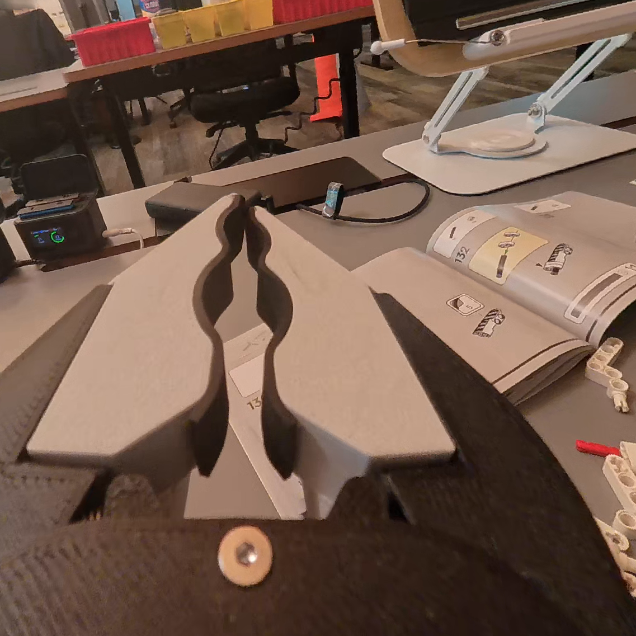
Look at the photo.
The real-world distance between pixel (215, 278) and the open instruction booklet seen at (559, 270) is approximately twenty-six centimetres.
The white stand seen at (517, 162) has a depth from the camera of forty-nine centimetres.
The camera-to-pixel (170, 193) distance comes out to forty-eight centimetres.
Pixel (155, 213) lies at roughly forty-seven centimetres from the camera.
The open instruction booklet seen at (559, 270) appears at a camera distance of thirty centimetres.
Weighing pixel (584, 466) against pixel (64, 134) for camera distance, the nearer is pixel (584, 466).
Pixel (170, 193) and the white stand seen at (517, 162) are thirty-seven centimetres apart.
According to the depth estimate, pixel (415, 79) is three hundred sixty-five centimetres from the camera.
